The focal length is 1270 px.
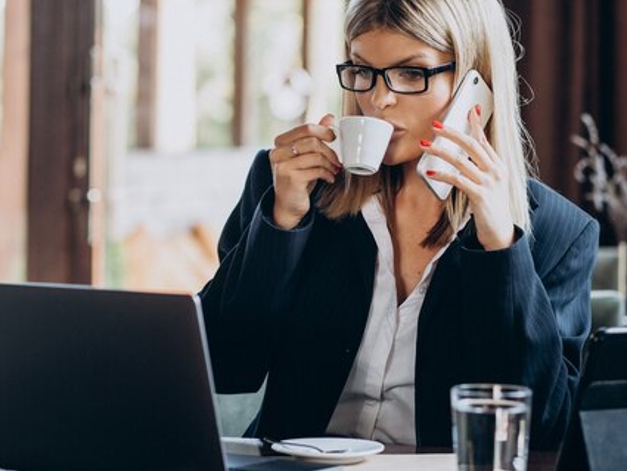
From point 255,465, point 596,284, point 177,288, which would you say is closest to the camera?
point 255,465

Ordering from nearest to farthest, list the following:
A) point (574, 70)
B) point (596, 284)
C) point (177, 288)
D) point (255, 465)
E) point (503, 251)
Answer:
point (255, 465) < point (503, 251) < point (596, 284) < point (574, 70) < point (177, 288)

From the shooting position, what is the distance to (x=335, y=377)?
182 cm

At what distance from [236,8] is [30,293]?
342 centimetres

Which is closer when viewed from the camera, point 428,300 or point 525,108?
point 428,300

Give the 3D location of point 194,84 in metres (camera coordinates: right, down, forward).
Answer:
(-0.43, -0.54, 4.59)

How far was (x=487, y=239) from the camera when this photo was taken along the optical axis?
1736mm

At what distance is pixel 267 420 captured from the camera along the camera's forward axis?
1885 millimetres

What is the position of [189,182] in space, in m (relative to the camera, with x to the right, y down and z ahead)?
(-0.45, -0.19, 4.61)

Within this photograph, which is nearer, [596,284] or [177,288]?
[596,284]

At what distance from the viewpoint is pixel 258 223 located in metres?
1.85

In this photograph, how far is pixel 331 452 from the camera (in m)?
1.44

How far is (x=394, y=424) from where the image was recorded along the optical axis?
71.5 inches

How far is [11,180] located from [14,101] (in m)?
0.29

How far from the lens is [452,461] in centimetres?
149

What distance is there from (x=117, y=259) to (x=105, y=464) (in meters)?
3.41

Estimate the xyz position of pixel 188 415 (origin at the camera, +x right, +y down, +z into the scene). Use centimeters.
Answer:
(-12, 17, 120)

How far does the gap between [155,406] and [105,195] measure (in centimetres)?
344

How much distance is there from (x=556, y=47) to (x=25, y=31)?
1.91 meters

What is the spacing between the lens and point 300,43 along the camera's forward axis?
4.47 meters

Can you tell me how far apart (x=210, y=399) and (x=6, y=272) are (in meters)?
3.67

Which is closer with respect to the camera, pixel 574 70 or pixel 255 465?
pixel 255 465

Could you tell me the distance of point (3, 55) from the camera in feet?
15.2
